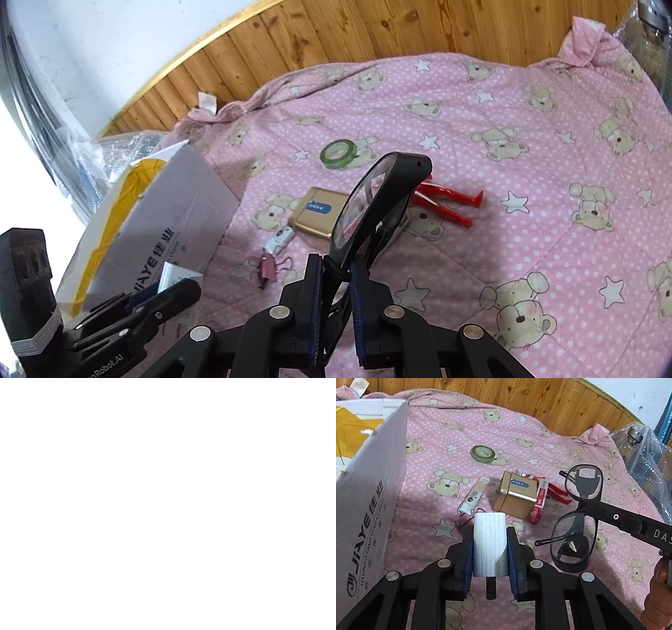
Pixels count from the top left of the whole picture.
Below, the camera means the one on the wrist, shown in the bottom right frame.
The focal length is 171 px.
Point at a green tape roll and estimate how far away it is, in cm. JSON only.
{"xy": [483, 454], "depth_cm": 34.0}
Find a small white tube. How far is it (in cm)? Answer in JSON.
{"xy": [474, 496], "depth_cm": 24.8}
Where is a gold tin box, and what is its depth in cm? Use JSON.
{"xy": [515, 497], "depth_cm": 22.5}
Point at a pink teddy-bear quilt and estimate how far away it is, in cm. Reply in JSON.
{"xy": [521, 628], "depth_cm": 13.6}
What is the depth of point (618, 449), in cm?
52.1
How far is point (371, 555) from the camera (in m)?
0.113
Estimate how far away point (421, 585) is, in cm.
6.1
